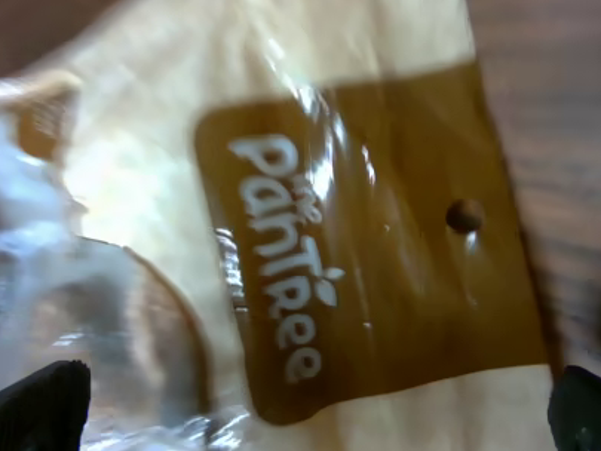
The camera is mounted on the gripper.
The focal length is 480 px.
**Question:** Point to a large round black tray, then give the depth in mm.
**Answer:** Not in frame

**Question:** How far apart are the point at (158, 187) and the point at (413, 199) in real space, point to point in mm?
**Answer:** 71

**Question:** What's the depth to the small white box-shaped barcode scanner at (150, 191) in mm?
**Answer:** No small white box-shaped barcode scanner in view

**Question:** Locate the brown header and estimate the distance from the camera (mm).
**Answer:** (349, 260), 122 mm

